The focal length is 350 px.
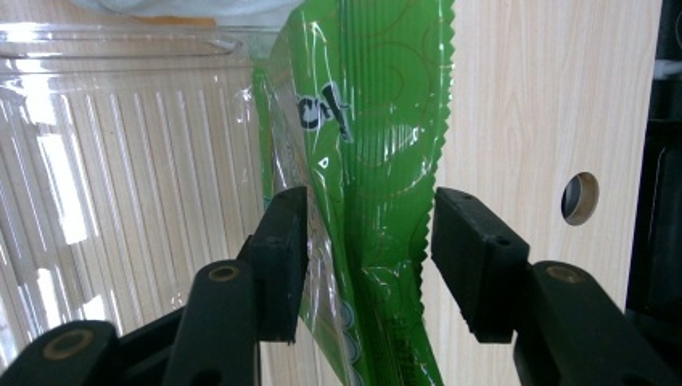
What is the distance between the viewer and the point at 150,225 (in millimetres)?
190

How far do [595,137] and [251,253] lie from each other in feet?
1.130

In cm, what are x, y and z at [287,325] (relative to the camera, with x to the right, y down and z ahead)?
(-1.1, 2.9, 7.5)

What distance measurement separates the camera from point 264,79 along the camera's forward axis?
0.585ft

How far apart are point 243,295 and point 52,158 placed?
0.168 metres

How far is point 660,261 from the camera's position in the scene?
779mm

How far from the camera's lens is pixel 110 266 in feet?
0.612

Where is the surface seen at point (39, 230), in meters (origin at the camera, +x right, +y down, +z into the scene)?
(-0.150, 0.019, 0.173)

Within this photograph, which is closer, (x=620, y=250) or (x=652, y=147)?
(x=620, y=250)

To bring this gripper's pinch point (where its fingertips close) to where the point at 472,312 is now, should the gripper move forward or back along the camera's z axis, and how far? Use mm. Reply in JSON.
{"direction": "back", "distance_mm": 33}

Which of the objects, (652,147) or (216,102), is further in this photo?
(652,147)

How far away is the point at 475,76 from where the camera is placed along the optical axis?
0.249m

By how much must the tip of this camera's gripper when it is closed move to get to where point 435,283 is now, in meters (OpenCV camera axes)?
(0.064, 0.064, 0.158)

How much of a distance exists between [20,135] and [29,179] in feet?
0.068

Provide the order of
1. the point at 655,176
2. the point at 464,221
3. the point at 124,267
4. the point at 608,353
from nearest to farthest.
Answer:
the point at 608,353 < the point at 464,221 < the point at 124,267 < the point at 655,176

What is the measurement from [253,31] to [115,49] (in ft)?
0.224

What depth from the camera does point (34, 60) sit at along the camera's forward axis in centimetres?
16.0

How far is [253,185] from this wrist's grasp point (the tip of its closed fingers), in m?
0.112

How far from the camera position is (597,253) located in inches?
13.28

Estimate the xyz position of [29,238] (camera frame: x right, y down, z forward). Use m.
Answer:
(-0.154, 0.023, 0.172)

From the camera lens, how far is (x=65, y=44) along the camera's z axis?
0.535 ft

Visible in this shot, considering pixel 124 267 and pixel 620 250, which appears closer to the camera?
pixel 124 267

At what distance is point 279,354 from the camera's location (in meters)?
0.232

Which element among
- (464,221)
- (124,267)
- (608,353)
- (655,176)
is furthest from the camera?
(655,176)

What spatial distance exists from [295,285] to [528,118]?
0.263 m

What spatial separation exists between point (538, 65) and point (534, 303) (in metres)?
0.262

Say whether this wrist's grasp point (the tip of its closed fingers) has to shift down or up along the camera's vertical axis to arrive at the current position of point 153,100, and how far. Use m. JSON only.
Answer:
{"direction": "up", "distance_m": 0.054}
